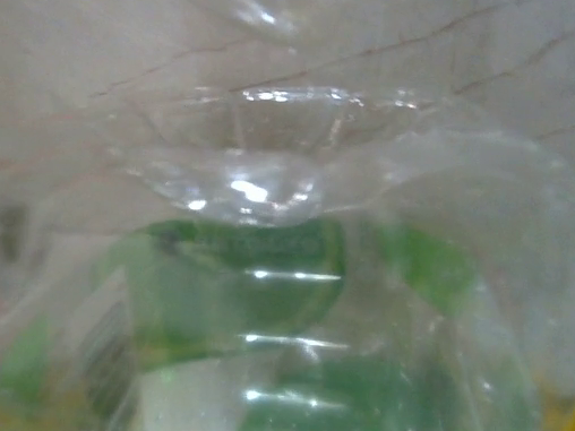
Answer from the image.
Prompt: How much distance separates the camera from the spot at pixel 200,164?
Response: 3.4in

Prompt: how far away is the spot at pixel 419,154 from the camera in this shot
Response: 3.0in

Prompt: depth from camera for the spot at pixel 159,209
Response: 3.6in

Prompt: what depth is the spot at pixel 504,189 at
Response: 3.0in

